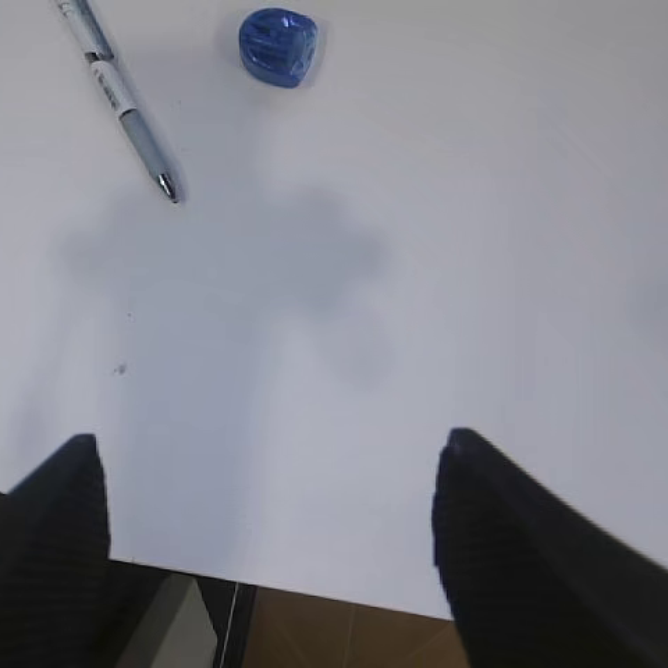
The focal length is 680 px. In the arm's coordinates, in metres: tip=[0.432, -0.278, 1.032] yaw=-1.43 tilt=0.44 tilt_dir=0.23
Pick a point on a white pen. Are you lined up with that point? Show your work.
White pen: pixel (160, 167)
Where the gripper would land: (276, 358)
Gap right in the picture ≈ -0.062 m
Gap up in the picture ≈ 0.102 m
Picture right, in the arm's axes = (cos(yaw), sin(yaw)) = (cos(-1.43), sin(-1.43)) = (0.140, -0.990)
Picture up, in the arm's axes = (-sin(yaw), cos(yaw)) = (0.990, 0.140)
Move = gap right × picture right + gap up × picture up = -0.062 × (0.140, -0.990) + 0.102 × (0.990, 0.140) = (0.092, 0.076) m
Goal = tip + move = (0.432, -0.278) + (0.092, 0.076) = (0.524, -0.202) m
Length of the move = √(0.092² + 0.076²) = 0.119 m
Lined up (within 0.02 m)? 0.119 ≥ 0.02, so no
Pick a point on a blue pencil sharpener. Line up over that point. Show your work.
Blue pencil sharpener: pixel (277, 38)
Where the gripper would land: (276, 358)
Gap right in the picture ≈ 0.001 m
Gap up in the picture ≈ 0.172 m
Picture right, in the arm's axes = (cos(yaw), sin(yaw)) = (cos(-1.43), sin(-1.43)) = (0.140, -0.990)
Picture up, in the arm's axes = (-sin(yaw), cos(yaw)) = (0.990, 0.140)
Move = gap right × picture right + gap up × picture up = 0.001 × (0.140, -0.990) + 0.172 × (0.990, 0.140) = (0.170, 0.023) m
Goal = tip + move = (0.432, -0.278) + (0.170, 0.023) = (0.602, -0.255) m
Length of the move = √(0.170² + 0.023²) = 0.172 m
Lined up already (within 0.02 m)? 0.172 ≥ 0.02, so no
